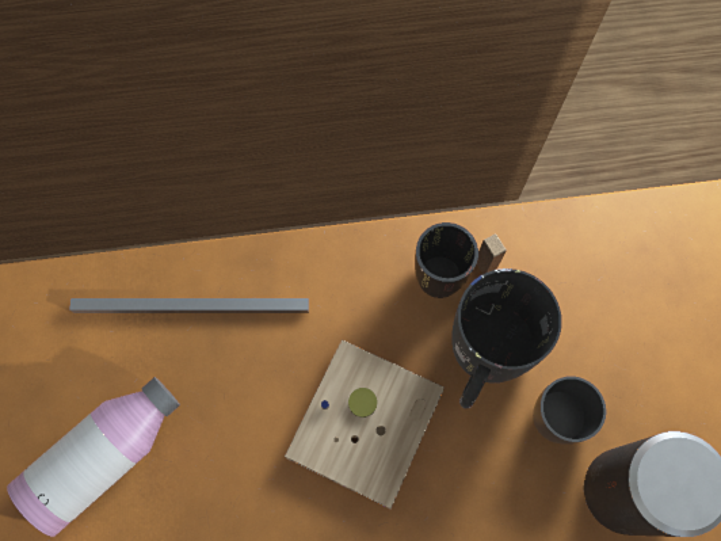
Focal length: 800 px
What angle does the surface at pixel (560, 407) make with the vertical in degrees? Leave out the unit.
90
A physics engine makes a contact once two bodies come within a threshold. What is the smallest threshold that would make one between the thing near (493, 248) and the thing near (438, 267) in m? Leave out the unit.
0.009
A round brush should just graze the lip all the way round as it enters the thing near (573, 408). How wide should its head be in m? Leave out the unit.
0.045
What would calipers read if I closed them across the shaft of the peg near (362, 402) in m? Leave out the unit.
0.023
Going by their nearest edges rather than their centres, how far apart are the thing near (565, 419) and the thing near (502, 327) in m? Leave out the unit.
0.017
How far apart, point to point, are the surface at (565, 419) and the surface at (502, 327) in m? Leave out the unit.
0.089
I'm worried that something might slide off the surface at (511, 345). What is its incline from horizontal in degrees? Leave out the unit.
0
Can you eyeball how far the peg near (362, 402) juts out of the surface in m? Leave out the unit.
0.006
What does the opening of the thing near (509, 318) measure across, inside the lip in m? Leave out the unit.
0.072
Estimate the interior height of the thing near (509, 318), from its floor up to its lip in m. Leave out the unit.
0.079
